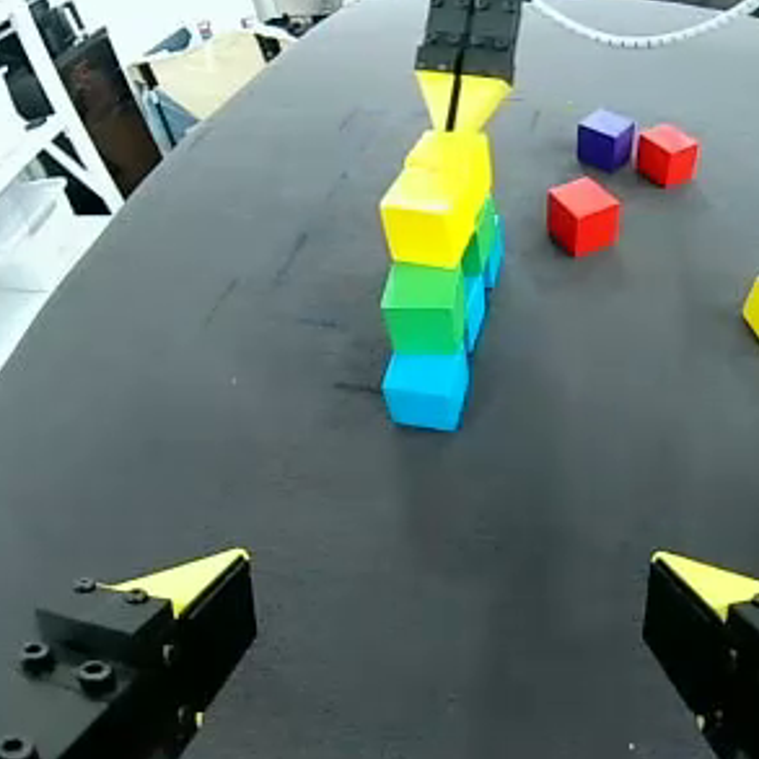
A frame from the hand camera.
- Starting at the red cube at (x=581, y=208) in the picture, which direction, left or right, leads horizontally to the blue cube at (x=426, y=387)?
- Left
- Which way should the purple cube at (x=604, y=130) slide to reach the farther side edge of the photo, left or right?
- Left
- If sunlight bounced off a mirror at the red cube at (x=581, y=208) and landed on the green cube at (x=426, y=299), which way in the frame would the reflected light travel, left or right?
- Left
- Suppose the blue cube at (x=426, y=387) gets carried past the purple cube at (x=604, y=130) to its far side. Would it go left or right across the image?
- Right
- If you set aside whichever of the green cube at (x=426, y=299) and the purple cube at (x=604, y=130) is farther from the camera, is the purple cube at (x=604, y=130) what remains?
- No
